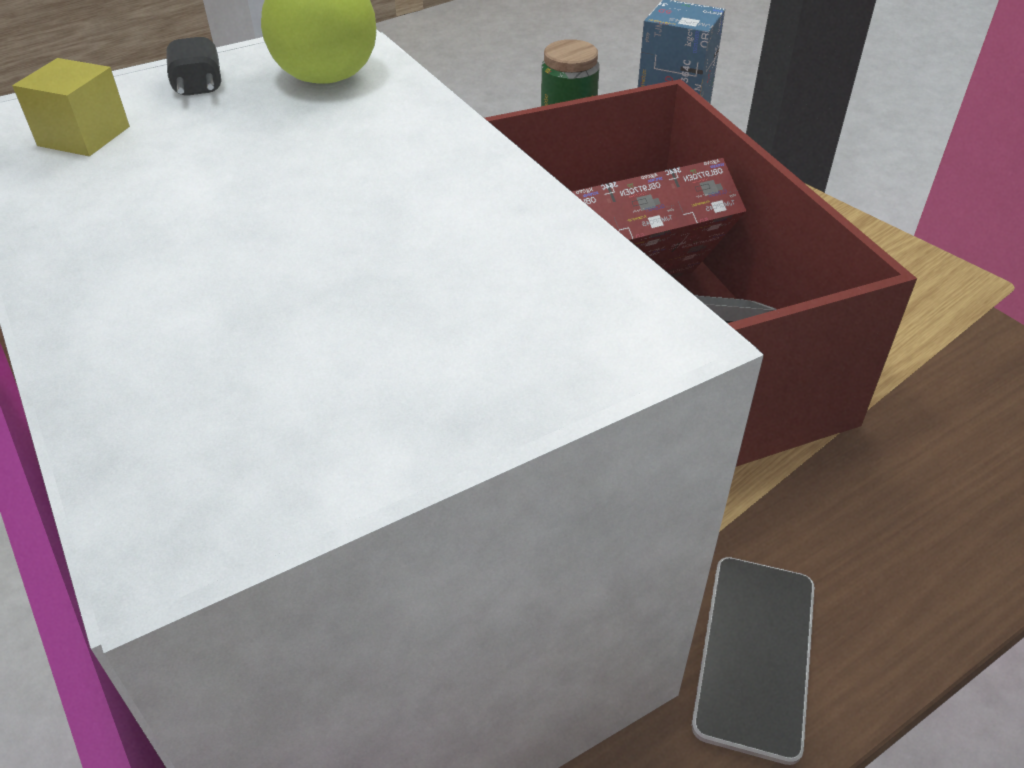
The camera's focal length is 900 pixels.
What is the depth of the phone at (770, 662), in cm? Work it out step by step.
True size ≈ 7.5 cm
Endpoints: (703, 652), (808, 669)
Size in the image = sqrt((808 - 703)^2 + (669 - 652)^2) = 106 px
Distance from the camera = focal length * true size / size in the image = 900 * 7.5 / 106 = 63.7 cm
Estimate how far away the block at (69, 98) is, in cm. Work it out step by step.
True size ≈ 6.3 cm
Endpoints: (54, 60), (92, 153)
Size in the image = sqrt((92 - 54)^2 + (153 - 60)^2) = 100 px
Distance from the camera = focal length * true size / size in the image = 900 * 6.3 / 100 = 56.7 cm
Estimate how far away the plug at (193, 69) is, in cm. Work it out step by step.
True size ≈ 3.8 cm
Endpoints: (189, 38), (196, 93)
Size in the image = sqrt((196 - 189)^2 + (93 - 38)^2) = 55 px
Distance from the camera = focal length * true size / size in the image = 900 * 3.8 / 55 = 62.2 cm
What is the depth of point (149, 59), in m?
3.317
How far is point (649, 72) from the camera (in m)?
1.046
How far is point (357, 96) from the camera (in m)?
0.610
